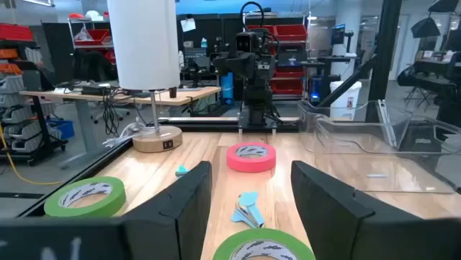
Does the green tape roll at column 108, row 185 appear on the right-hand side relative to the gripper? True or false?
False
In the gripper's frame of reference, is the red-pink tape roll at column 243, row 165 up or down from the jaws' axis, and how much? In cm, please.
18.6 centimetres down
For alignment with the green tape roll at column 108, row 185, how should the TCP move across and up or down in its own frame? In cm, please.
24.3 centimetres left, 18.5 centimetres down
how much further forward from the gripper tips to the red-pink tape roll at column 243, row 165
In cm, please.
36.0 centimetres
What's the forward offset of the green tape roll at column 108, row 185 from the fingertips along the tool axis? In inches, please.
10.9 inches
